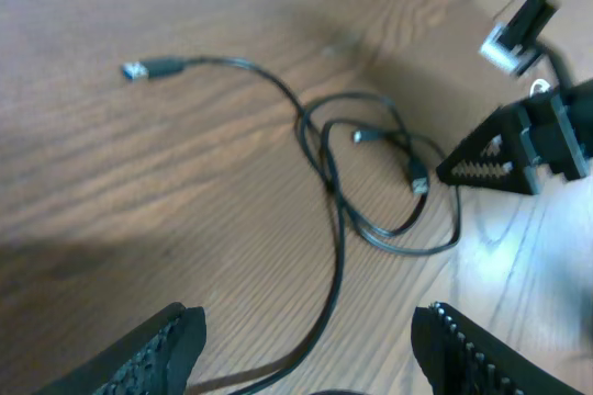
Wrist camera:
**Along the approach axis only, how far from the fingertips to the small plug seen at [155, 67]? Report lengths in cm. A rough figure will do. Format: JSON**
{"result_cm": 20}

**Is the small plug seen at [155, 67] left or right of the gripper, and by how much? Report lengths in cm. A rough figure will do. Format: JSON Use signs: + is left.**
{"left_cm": 11}

